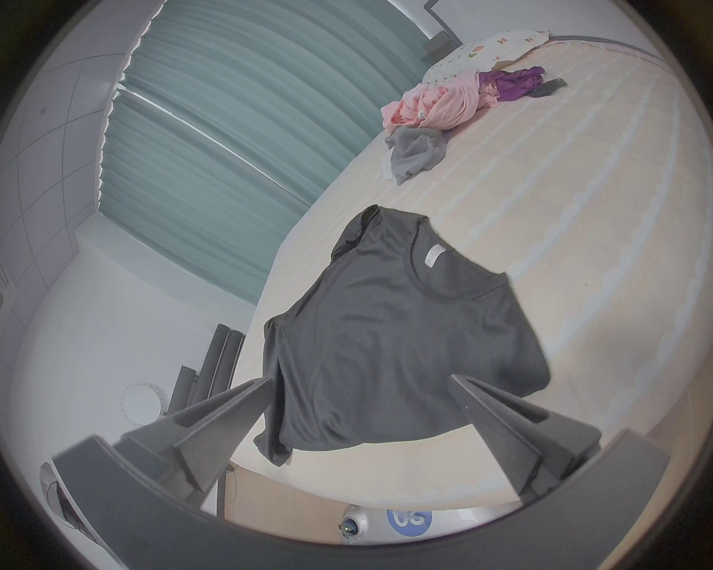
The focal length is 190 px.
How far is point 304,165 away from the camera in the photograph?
1.377 m

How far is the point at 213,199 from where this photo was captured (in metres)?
1.454

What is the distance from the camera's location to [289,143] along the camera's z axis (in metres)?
1.236

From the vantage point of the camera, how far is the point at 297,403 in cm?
31.0

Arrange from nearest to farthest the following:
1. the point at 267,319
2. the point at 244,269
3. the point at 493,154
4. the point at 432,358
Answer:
1. the point at 432,358
2. the point at 493,154
3. the point at 267,319
4. the point at 244,269

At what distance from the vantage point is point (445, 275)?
0.220 m

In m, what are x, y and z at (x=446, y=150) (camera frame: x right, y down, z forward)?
(0.203, -0.303, 0.350)

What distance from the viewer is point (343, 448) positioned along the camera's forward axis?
0.200 metres

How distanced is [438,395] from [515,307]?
10.6 centimetres

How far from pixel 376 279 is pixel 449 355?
0.176 metres

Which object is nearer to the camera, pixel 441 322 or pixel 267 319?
pixel 441 322

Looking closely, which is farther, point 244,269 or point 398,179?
point 244,269

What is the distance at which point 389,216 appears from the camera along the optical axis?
1.190ft

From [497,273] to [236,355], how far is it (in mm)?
2508

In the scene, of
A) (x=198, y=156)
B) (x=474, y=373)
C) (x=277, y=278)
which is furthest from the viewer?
(x=198, y=156)

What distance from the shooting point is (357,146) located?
1.300 m

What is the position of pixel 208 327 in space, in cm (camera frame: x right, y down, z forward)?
(-185.6, 52.9, 203.0)

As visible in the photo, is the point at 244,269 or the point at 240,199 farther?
the point at 244,269

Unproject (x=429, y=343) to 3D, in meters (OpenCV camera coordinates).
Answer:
(0.078, 0.062, 0.192)

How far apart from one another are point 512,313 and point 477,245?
0.096 meters

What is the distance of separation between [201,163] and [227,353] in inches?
78.41

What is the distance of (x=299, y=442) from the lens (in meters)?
0.252

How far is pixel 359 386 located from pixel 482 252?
0.731 feet
